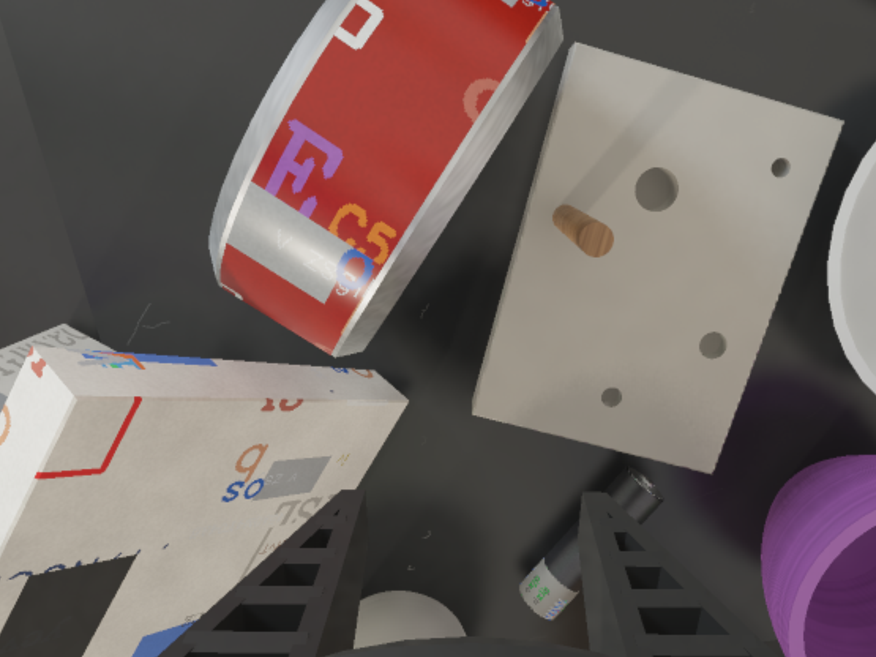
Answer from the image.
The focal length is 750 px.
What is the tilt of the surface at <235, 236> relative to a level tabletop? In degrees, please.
33°

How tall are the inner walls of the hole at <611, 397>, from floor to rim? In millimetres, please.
4 mm

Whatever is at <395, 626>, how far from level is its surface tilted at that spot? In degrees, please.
81°

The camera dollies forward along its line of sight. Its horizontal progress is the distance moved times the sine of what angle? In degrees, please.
13°

